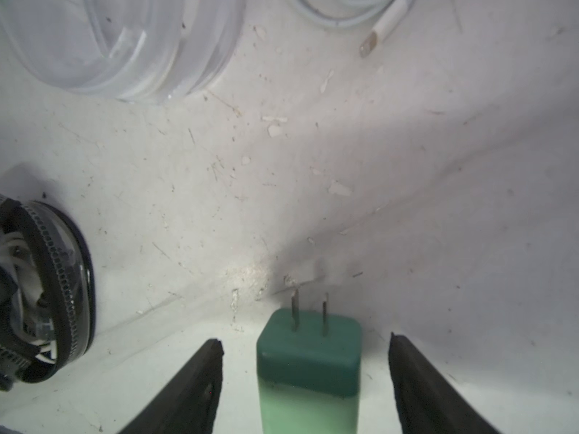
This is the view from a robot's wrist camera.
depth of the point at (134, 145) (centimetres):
12.7
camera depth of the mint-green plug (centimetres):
9.4
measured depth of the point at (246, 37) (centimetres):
10.0
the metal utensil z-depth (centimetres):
Not found.
